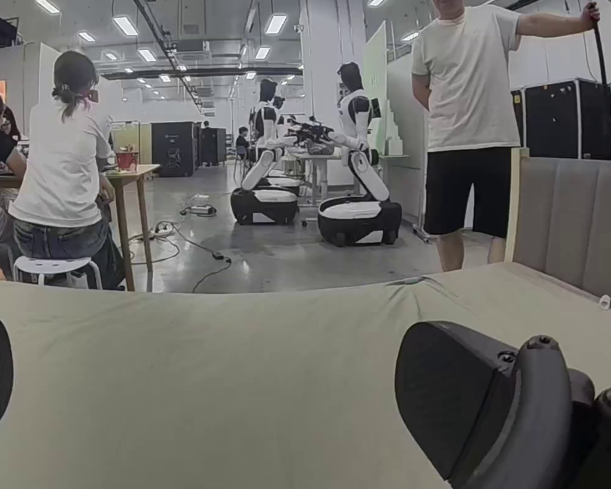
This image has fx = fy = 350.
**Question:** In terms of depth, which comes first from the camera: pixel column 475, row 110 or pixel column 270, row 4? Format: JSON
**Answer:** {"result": "pixel column 475, row 110"}

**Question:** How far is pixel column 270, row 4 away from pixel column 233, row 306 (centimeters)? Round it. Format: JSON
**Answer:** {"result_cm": 723}

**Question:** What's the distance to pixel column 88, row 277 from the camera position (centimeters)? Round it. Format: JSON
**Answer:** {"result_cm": 117}

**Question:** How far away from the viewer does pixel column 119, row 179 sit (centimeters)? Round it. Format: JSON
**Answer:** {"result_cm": 149}

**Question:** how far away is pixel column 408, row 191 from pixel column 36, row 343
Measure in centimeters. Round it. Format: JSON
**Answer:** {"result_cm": 330}

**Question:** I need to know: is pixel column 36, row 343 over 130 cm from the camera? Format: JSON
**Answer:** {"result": false}

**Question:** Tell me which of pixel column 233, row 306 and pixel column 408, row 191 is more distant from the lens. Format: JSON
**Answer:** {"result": "pixel column 408, row 191"}

